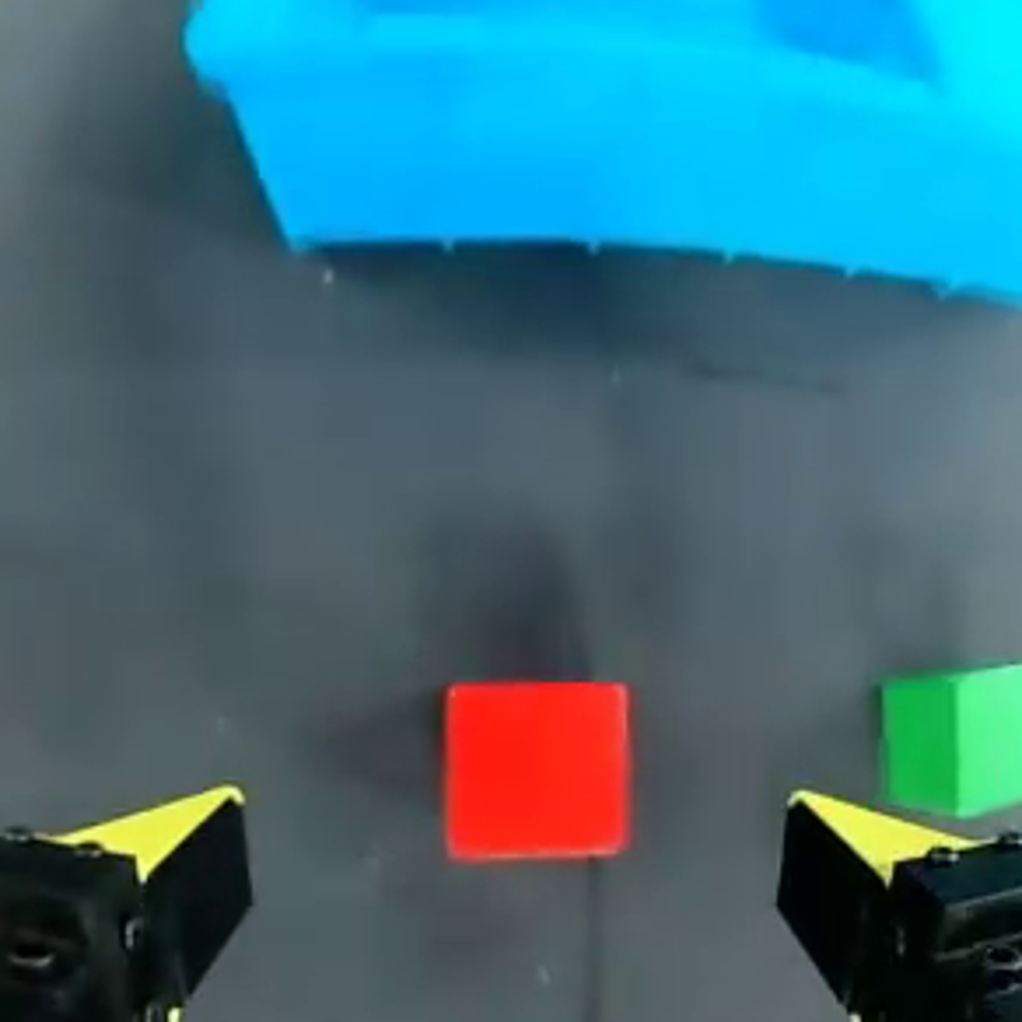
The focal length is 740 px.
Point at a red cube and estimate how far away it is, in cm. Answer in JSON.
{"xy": [537, 771], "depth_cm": 11.5}
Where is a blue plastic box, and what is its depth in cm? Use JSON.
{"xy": [677, 64], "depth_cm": 10.5}
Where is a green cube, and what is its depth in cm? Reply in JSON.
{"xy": [971, 736], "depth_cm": 12.2}
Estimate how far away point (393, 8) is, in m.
0.179
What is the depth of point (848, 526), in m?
0.159
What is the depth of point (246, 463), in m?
0.153
